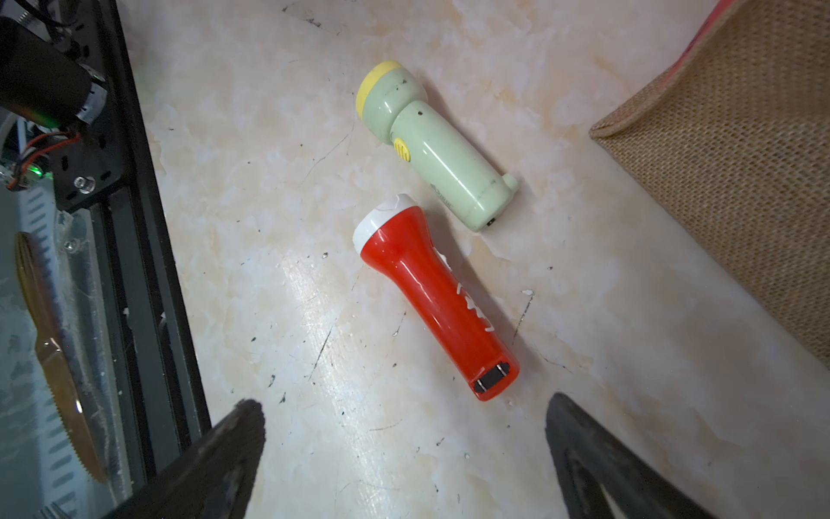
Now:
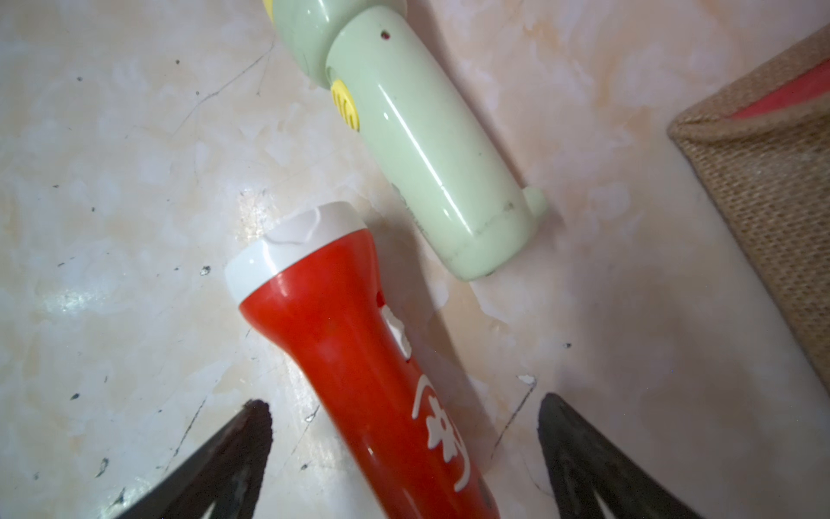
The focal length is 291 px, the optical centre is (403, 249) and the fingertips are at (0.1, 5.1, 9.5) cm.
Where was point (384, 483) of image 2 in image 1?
[446, 330]
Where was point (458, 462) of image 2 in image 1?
[485, 321]
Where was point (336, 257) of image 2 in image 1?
[406, 218]
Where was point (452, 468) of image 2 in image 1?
[482, 321]
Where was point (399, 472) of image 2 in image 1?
[453, 322]
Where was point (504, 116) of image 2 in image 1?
[490, 143]
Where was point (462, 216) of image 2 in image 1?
[469, 191]
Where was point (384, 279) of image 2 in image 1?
[432, 235]
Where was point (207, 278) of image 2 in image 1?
[326, 259]
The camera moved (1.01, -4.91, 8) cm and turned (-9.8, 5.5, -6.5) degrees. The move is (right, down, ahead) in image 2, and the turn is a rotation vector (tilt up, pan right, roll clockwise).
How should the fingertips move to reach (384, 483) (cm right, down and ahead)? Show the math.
Match in image 1: (446, 330)
Lens distortion: small
Corrected for the turn = (446, 330) rotated by (9.8, -5.5, 6.5) degrees = (411, 281)
Shift in y = 281 − 483 = -202 px
Pixels from centre = 281 − 249 = 32 px
Depth = (focal length × move down − pixels from centre × move ahead) / shift = (291 × (-4.91) − 32 × 8) / (-202) = (-1428.81 − 256) / (-202) = -1684.81 / (-202) = 8.3 cm
Right of the camera ≈ -0.5 cm
Down from the camera ≈ 6.2 cm
Offset = (right, down, depth) − fingertips = (-0.5, 6.2, 8.3) − (0.1, 5.1, 9.5) = (-0.6, 1.1, -1.2) cm
If I closed now, would that point be between the fingertips? yes
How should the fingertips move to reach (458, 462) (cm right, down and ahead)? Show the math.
Match in image 1: (485, 321)
Lens distortion: small
Corrected for the turn = (485, 321) rotated by (9.8, -5.5, 6.5) degrees = (448, 276)
Shift in y = 276 − 462 = -186 px
Pixels from centre = 276 − 249 = 27 px
Depth = (focal length × move down − pixels from centre × move ahead) / shift = (291 × (-4.91) − 27 × 8) / (-186) = (-1428.81 − 216) / (-186) = -1644.81 / (-186) = 8.8 cm
Right of the camera ≈ 1.7 cm
Down from the camera ≈ 6.1 cm
Offset = (right, down, depth) − fingertips = (1.7, 6.1, 8.8) − (0.1, 5.1, 9.5) = (1.6, 1.0, -0.7) cm
If I closed now, would that point be between the fingertips? yes
